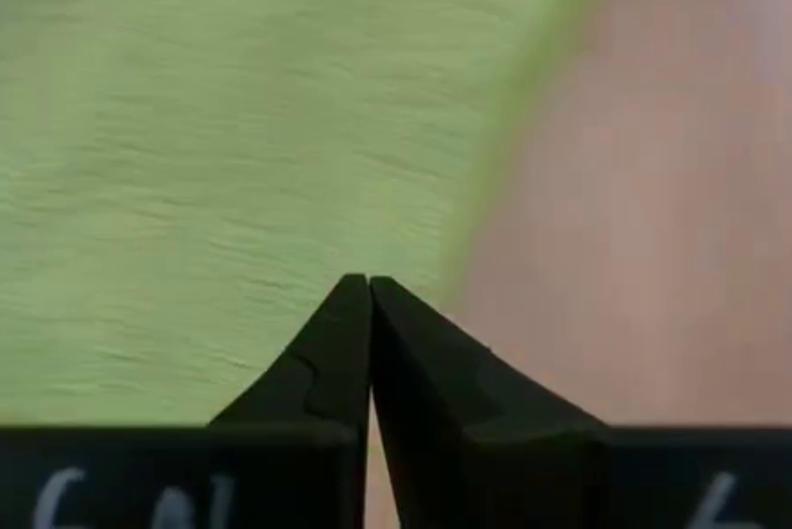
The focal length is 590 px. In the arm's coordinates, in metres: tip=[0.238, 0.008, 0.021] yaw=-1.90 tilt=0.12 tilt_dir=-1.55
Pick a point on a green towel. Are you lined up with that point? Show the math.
Green towel: pixel (163, 135)
Going straight down, the gripper lands at: (348, 232)
Error right in the image ~ -0.043 m
Error up in the image ~ 0.026 m
Image right, in the arm's axes = (cos(yaw), sin(yaw)) = (cos(-1.90), sin(-1.90)) = (-0.323, -0.946)
Image up, in the arm's axes = (-sin(yaw), cos(yaw)) = (0.946, -0.323)
Move = error right * image right + error up * image up = -0.043 * (-0.323, -0.946) + 0.026 * (0.946, -0.323) = (0.038, 0.032) m
Goal = tip + move = (0.238, 0.008) + (0.038, 0.032) = (0.276, 0.040) m
Distance to move = sqrt(0.038**2 + 0.032**2) = 0.050 m
Lined up (within 0.02 m)? 0.050 >= 0.02, so no
